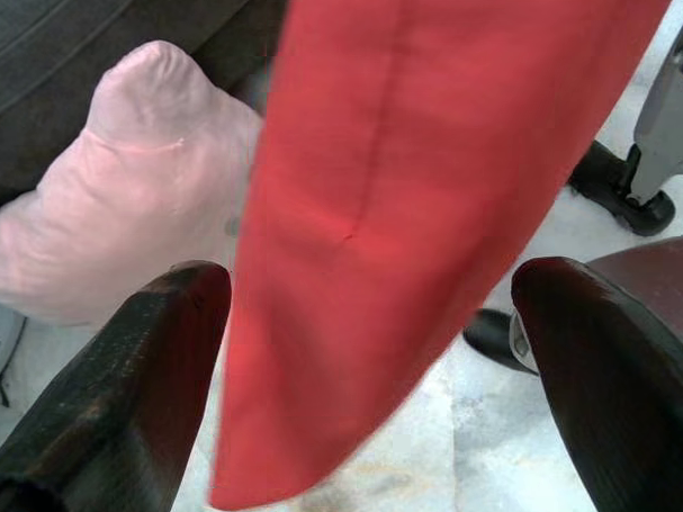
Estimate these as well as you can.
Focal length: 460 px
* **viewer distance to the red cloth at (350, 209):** 10 centimeters.
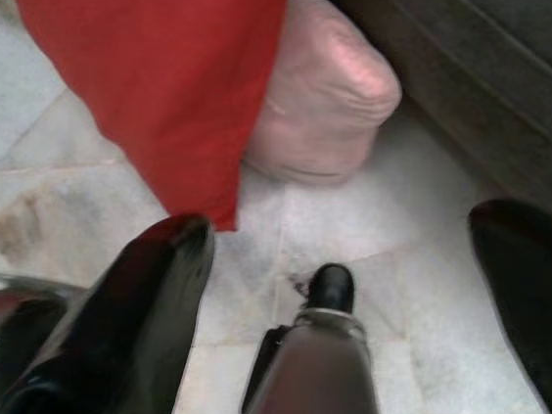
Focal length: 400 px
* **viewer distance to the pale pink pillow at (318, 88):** 32 centimeters.
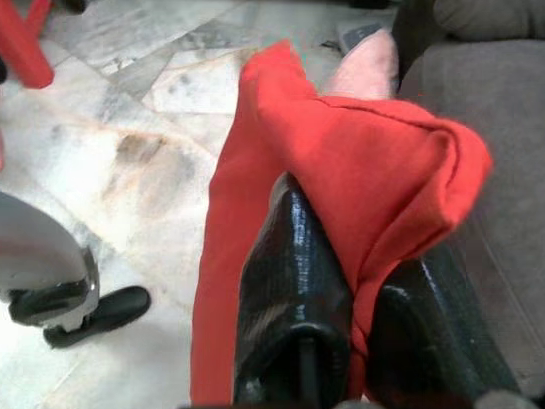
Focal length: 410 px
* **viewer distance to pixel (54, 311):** 47 centimeters.
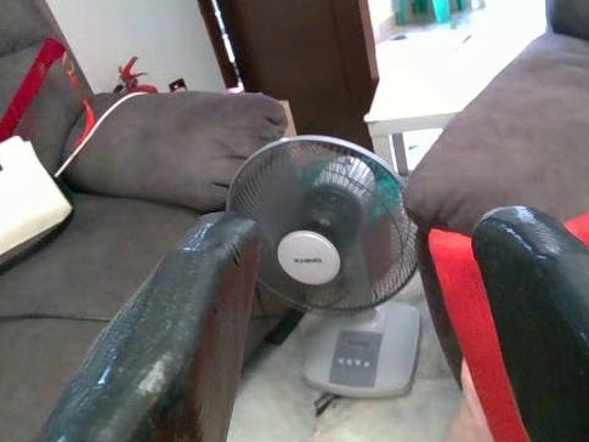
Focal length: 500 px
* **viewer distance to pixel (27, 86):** 103 centimeters.
